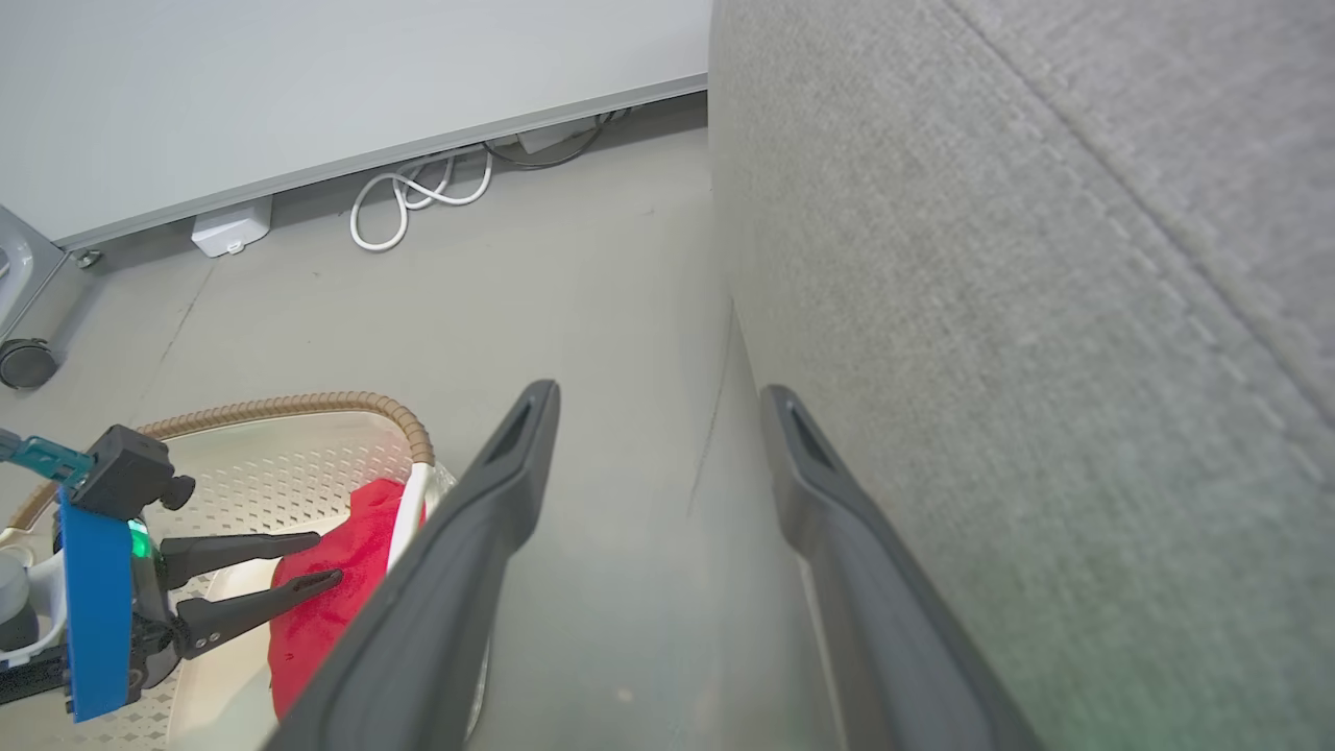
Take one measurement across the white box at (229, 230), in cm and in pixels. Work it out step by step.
Physical size ≈ 10.0 cm
Opposite edges: (192, 241), (270, 219)
Apparent size = sqrt((270 - 192)^2 + (241 - 219)^2) = 81 px
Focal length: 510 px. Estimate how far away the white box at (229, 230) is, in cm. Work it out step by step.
Distance from the camera = focal length * physical size / apparent size = 510 * 10.0 / 81 = 63.0 cm
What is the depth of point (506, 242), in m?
0.601
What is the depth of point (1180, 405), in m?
0.067
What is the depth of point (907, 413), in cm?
11.4
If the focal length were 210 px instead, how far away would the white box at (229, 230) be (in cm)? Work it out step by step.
Distance from the camera = focal length * physical size / apparent size = 210 * 10.0 / 81 = 25.9 cm
